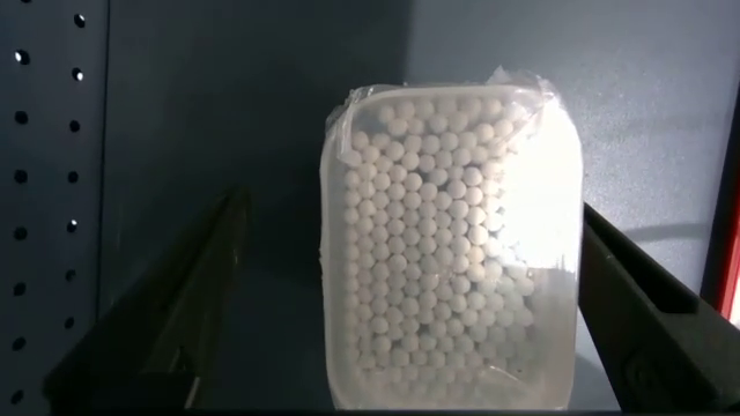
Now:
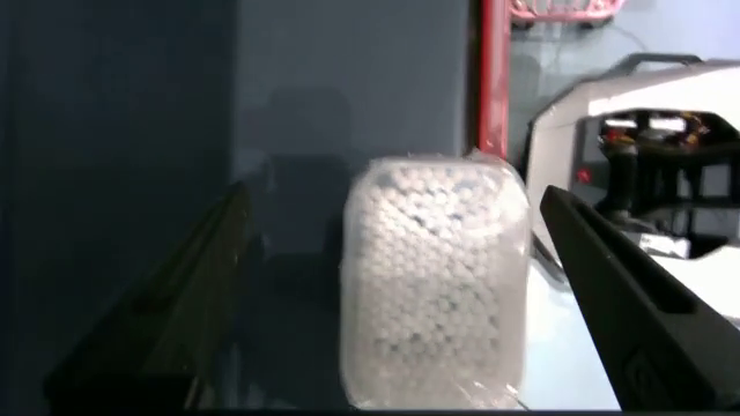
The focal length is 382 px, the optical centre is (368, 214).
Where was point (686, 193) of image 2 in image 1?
out of view
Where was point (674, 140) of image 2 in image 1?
out of view
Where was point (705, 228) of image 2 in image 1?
out of view
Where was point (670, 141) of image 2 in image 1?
out of view
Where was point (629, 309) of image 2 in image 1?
on the gripper
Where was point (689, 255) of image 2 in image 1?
out of view
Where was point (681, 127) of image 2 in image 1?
out of view
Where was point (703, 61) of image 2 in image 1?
out of view
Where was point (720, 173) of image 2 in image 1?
out of view
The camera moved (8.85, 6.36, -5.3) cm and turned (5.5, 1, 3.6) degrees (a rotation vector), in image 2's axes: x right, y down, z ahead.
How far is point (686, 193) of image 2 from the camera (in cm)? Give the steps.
In image 1: out of view, so can't triangulate
Depth by eye ≈ 78.2 cm
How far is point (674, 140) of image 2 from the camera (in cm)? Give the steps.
In image 1: out of view, so can't triangulate
Depth by eye ≈ 85.8 cm
